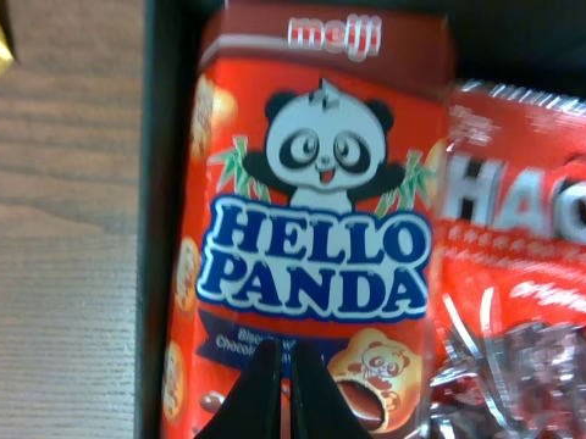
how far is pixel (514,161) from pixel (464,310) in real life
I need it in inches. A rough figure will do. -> Around 2 in.
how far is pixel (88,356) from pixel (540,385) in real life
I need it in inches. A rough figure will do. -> Around 8 in.
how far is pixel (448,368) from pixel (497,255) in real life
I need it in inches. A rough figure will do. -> Around 2 in.
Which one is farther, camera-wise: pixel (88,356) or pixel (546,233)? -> Pixel (88,356).
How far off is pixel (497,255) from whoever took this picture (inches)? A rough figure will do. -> Around 5 in.
